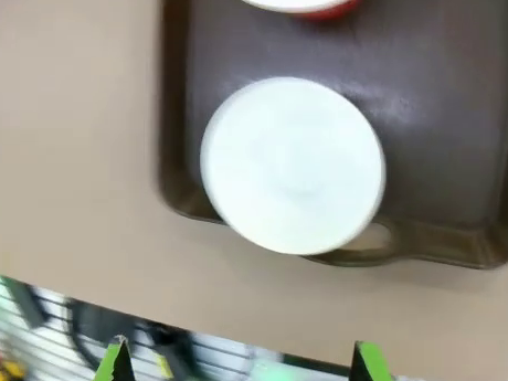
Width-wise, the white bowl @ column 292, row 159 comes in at 4.7 inches.
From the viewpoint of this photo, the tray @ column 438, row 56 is 9.4 inches away.
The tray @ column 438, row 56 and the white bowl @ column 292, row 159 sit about 5.4 inches from each other.
